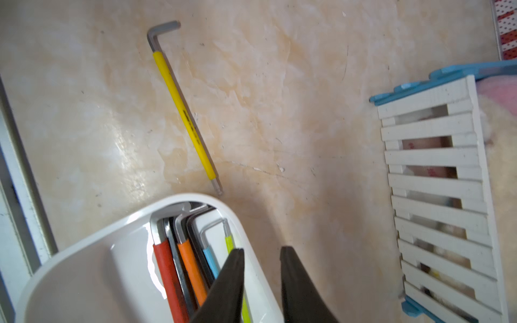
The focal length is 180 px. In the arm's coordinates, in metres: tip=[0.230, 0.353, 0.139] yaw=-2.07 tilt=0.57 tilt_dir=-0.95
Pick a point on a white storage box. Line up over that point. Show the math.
White storage box: at (83, 265)
Where the gripper would land: (240, 224)
Error right in the picture: about -0.140 m
Error up in the picture: about -0.041 m
Picture right, in the arm's axes = (cos(yaw), sin(yaw)) = (cos(-2.07), sin(-2.07)) = (-0.479, -0.878)
Picture up, in the arm's axes = (-sin(yaw), cos(yaw)) = (0.878, -0.479)
Move = error right * picture right + error up * picture up = -0.140 * (-0.479, -0.878) + (-0.041) * (0.878, -0.479) = (0.031, 0.143) m
Target = tip + move = (0.230, 0.353) + (0.031, 0.143) = (0.261, 0.496) m
Distance to move = sqrt(0.031^2 + 0.143^2) = 0.146 m
Lined up already (within 0.02 m)? 0.146 >= 0.02, so no
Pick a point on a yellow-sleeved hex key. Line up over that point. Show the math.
Yellow-sleeved hex key: at (185, 112)
Where the gripper would land: (240, 224)
Error right in the picture: about -0.054 m
Error up in the picture: about 0.104 m
Picture right, in the arm's axes = (cos(yaw), sin(yaw)) = (cos(-2.07), sin(-2.07)) = (-0.479, -0.878)
Picture up, in the arm's axes = (-sin(yaw), cos(yaw)) = (0.878, -0.479)
Move = error right * picture right + error up * picture up = -0.054 * (-0.479, -0.878) + 0.104 * (0.878, -0.479) = (0.117, -0.002) m
Target = tip + move = (0.230, 0.353) + (0.117, -0.002) = (0.347, 0.351) m
Distance to move = sqrt(0.117^2 + (-0.002)^2) = 0.117 m
Lined up already (within 0.02 m)? 0.117 >= 0.02, so no
